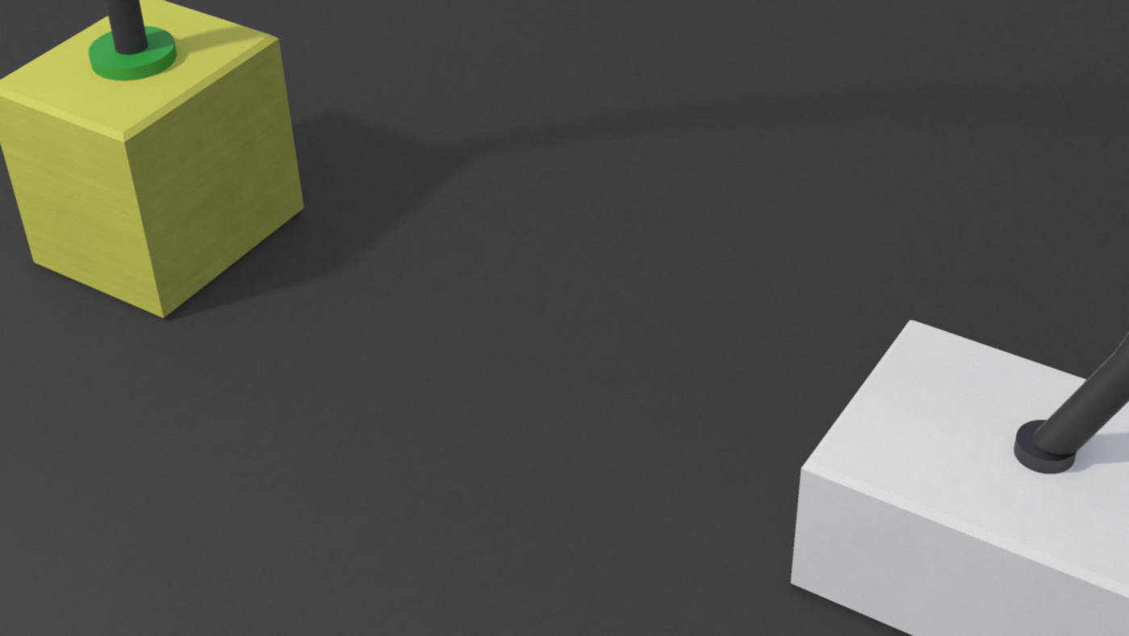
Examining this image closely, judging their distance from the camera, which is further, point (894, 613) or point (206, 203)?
point (206, 203)

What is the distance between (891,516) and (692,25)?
357mm

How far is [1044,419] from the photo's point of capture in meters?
0.47

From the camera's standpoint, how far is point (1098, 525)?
0.44 meters

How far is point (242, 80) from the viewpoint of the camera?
23.15 inches

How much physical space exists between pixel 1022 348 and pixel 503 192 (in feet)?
0.68

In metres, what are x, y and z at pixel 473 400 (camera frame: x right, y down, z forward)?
(-0.030, 0.028, 0.558)

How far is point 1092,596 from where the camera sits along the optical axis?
1.400 feet

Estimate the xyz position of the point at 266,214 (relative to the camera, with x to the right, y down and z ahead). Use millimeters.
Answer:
(-112, -39, 625)

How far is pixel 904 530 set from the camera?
17.75 inches

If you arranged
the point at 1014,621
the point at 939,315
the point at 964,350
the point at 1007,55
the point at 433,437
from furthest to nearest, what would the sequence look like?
the point at 1007,55 > the point at 939,315 > the point at 433,437 > the point at 964,350 > the point at 1014,621

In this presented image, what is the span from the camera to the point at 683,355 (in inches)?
22.58

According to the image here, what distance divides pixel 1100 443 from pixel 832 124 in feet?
0.83

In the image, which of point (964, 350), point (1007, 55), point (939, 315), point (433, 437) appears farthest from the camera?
point (1007, 55)

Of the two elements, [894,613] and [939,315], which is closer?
[894,613]

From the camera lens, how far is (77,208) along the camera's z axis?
584 mm

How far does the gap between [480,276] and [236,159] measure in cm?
9.8

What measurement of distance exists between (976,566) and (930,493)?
0.02m

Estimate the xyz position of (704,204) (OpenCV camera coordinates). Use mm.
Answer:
(54, -44, 643)

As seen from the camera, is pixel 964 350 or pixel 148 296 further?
pixel 148 296

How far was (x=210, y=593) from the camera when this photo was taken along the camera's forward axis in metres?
0.49

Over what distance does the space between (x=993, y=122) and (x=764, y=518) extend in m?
0.25

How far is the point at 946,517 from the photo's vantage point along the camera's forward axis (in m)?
0.44
